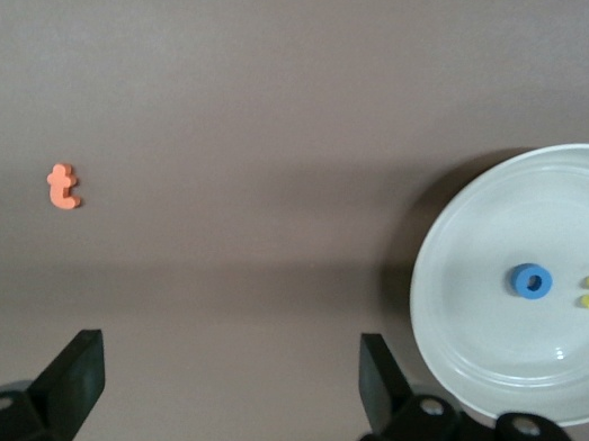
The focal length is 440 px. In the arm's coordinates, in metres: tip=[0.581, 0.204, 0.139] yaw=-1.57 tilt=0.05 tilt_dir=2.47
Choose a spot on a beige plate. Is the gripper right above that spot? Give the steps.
Beige plate: pixel (464, 249)
Going straight down, the gripper lands at: (253, 237)
Error right in the picture ≈ 0.146 m
Error up in the picture ≈ -0.008 m
Picture right, in the arm's axes = (cos(yaw), sin(yaw)) = (cos(-1.57), sin(-1.57)) = (0.001, -1.000)
Picture up, in the arm's axes = (-sin(yaw), cos(yaw)) = (1.000, 0.001)
Move = error right × picture right + error up × picture up = 0.146 × (0.001, -1.000) + (-0.008) × (1.000, 0.001) = (-0.008, -0.146) m
Target = tip + move = (0.581, 0.204) + (-0.008, -0.146) = (0.573, 0.058) m
Length of the move = √((-0.008)² + (-0.146)²) = 0.146 m
Lined up (within 0.02 m)? 0.146 ≥ 0.02, so no
